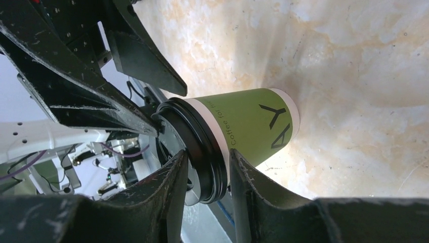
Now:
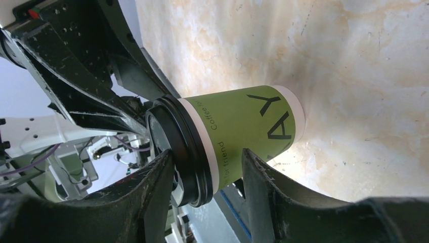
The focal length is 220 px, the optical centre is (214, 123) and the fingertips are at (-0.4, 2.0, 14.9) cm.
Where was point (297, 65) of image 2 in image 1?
[289, 83]
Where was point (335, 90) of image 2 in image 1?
[322, 106]
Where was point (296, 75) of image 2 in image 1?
[288, 91]
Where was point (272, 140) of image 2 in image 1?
[273, 149]
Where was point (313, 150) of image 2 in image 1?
[303, 156]
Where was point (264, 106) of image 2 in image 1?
[273, 119]
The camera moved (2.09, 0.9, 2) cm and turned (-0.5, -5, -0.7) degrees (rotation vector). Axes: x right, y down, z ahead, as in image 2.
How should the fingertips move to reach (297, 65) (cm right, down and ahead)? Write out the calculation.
In image 1: (289, 83)
Lens distortion: small
Corrected for the turn = (289, 83) rotated by (0.5, 5, 0.7) degrees = (312, 81)
Disparity in y = 81 − 65 = 16 px
Pixels from centre = 81 − 123 = -42 px
Depth = (focal length × move down − pixels from centre × move ahead) ÷ disparity = (220 × 0.9 − (-42) × 2) ÷ 16 = (198 − (-84)) ÷ 16 = 282 ÷ 16 = 17.6 cm
Right of the camera = (x − centre x) × depth ÷ focal length = (297 − 214) × 17.6 ÷ 220 = 6.6 cm
Down from the camera = (y − centre y) × depth ÷ focal length = (65 − 123) × 17.6 ÷ 220 = -4.6 cm
Offset = (right, down, depth) − fingertips = (6.6, -4.6, 17.6) − (-0.4, 2.0, 14.9) = (7.0, -6.6, 2.7) cm
Between the fingers? no
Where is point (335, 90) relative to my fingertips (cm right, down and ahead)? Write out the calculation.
In image 1: (322, 106)
Lens distortion: small
Corrected for the turn = (322, 106) rotated by (0.5, 5, 0.7) degrees = (347, 105)
Disparity in y = 105 − 90 = 15 px
Pixels from centre = 105 − 123 = -18 px
Depth = (focal length × move down − pixels from centre × move ahead) ÷ disparity = (220 × 0.9 − (-18) × 2) ÷ 15 = (198 − (-36)) ÷ 15 = 234 ÷ 15 = 15.6 cm
Right of the camera = (x − centre x) × depth ÷ focal length = (335 − 214) × 15.6 ÷ 220 = 8.6 cm
Down from the camera = (y − centre y) × depth ÷ focal length = (90 − 123) × 15.6 ÷ 220 = -2.3 cm
Offset = (right, down, depth) − fingertips = (8.6, -2.3, 15.6) − (-0.4, 2.0, 14.9) = (9.0, -4.3, 0.7) cm
Between the fingers? no
